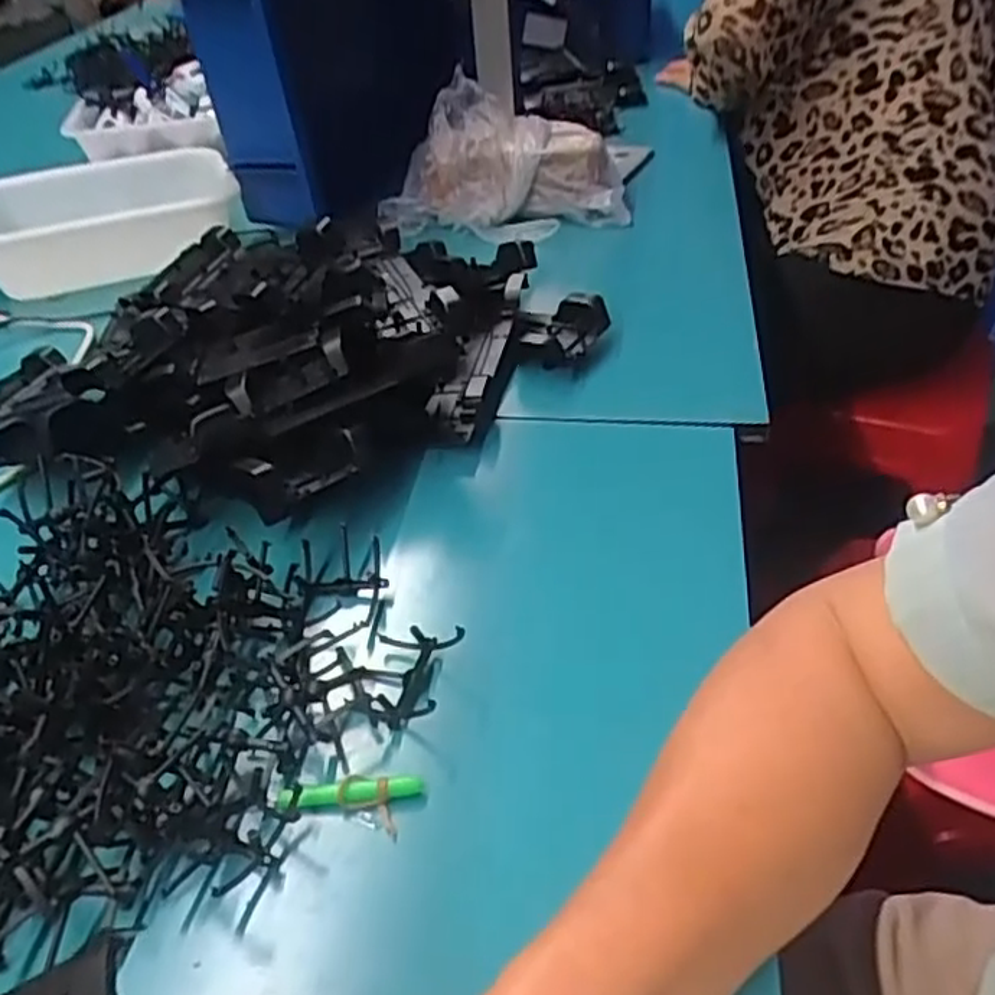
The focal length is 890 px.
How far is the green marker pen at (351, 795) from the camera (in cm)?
38.7
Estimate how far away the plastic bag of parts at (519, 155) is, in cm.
85.1
